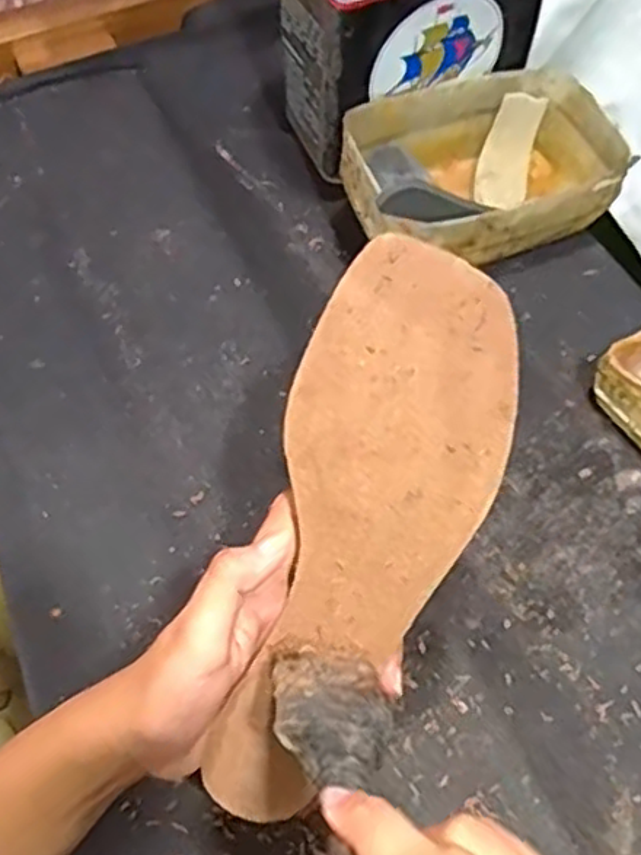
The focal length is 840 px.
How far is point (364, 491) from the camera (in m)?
0.326
